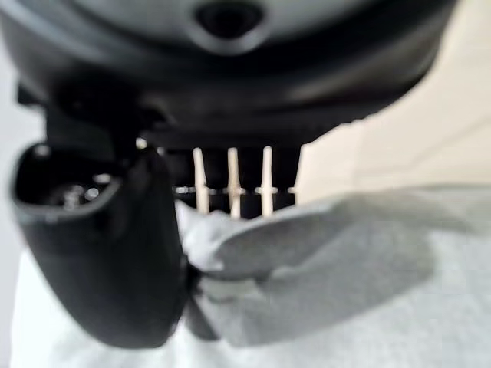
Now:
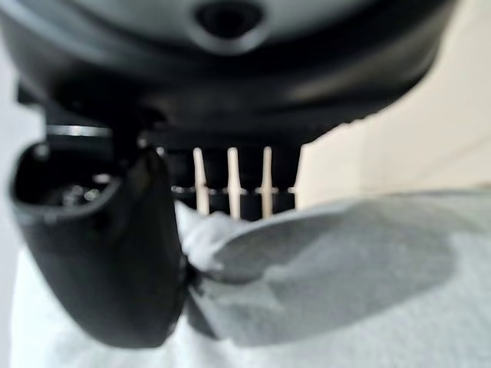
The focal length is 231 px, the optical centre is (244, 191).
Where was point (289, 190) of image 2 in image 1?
on the gripper
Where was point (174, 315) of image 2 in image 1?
on the gripper
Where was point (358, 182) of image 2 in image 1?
hidden
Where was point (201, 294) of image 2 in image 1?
moved
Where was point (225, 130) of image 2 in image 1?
on the gripper
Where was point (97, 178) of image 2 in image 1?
on the gripper
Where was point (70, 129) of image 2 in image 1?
moved
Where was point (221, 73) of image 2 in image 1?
on the gripper
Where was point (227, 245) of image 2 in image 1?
moved
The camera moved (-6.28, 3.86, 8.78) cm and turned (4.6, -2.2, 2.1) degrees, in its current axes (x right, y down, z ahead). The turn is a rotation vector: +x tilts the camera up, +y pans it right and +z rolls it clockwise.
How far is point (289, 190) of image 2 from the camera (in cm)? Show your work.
Match in image 1: it moves with the camera, so can't triangulate
Depth by eye ≈ 14.3 cm
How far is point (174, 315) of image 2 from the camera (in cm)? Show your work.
Match in image 1: it moves with the camera, so can't triangulate
Depth by eye ≈ 9.9 cm
